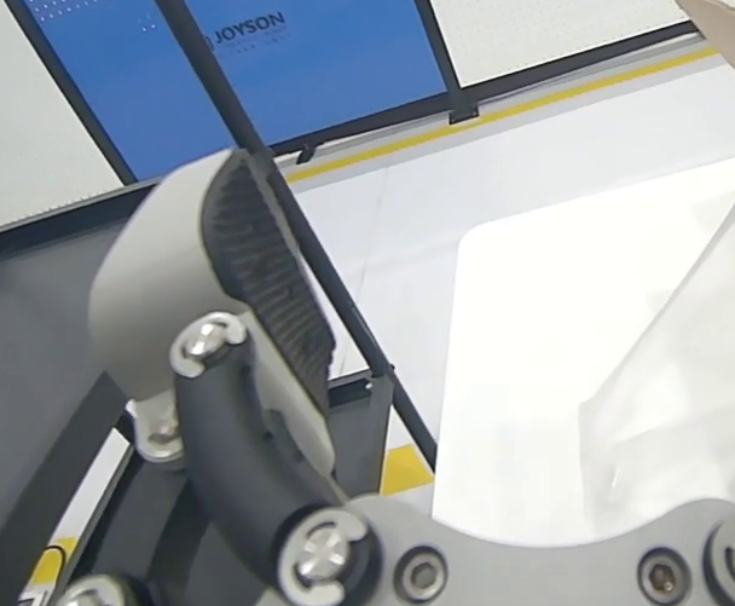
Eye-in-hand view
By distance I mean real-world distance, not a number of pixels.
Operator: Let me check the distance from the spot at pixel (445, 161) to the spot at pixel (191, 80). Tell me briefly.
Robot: About 1.10 m, straight-line.
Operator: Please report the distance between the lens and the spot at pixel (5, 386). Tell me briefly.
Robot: It's 0.50 m away.
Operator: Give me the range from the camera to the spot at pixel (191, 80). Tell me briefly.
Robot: It's 2.48 m away.
